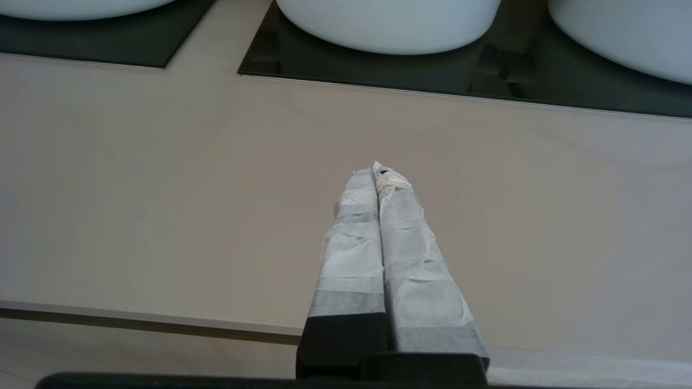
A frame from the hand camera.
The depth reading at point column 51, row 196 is twenty-seven centimetres.
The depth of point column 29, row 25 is forty-two centimetres.
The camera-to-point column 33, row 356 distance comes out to twenty-one centimetres.
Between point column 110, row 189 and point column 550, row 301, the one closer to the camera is point column 550, row 301.
